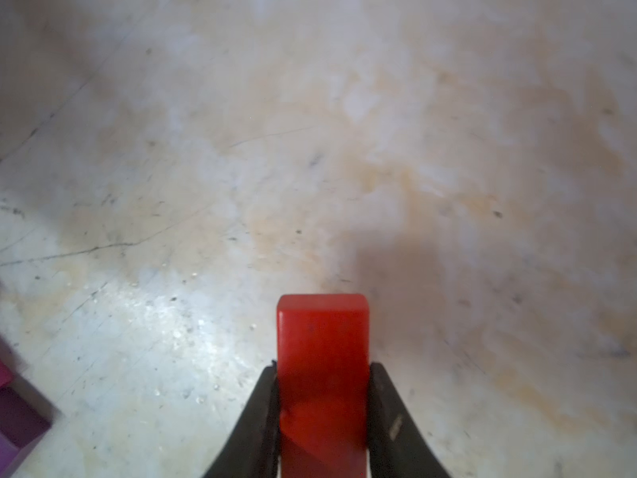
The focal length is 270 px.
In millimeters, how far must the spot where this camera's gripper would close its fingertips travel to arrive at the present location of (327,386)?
10

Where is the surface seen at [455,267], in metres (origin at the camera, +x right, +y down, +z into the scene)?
(0.067, 0.013, 0.131)

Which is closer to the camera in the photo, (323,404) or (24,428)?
(323,404)

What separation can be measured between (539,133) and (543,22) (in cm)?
5.0

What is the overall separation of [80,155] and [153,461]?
148mm

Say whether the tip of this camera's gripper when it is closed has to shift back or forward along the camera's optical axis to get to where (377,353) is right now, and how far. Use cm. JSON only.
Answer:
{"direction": "forward", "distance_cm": 3.7}

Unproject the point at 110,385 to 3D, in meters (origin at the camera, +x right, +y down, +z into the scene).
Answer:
(-0.105, 0.069, 0.136)

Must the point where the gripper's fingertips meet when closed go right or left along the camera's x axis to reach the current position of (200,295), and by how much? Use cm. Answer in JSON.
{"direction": "left", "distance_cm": 6.0}

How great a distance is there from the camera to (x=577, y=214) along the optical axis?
0.428ft

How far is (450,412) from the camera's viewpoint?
133 millimetres

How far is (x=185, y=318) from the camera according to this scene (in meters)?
0.13

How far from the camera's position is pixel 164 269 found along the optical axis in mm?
133

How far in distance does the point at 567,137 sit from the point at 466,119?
0.05 meters

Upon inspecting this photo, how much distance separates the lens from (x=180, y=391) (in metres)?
0.14

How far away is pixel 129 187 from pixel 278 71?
0.297 feet

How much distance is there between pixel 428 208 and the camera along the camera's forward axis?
0.429 ft

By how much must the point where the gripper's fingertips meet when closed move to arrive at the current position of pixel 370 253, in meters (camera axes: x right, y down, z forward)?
(0.025, -0.043, 0.036)

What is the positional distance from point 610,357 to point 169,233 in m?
0.23

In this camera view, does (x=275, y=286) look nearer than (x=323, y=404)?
No

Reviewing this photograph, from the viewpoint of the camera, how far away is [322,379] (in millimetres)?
87

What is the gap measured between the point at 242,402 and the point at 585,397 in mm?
170

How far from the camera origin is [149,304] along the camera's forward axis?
134 millimetres

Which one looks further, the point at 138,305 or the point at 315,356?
the point at 138,305

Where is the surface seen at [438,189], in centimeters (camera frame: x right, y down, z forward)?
(5.9, -2.3, 13.1)

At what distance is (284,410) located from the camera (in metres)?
0.09
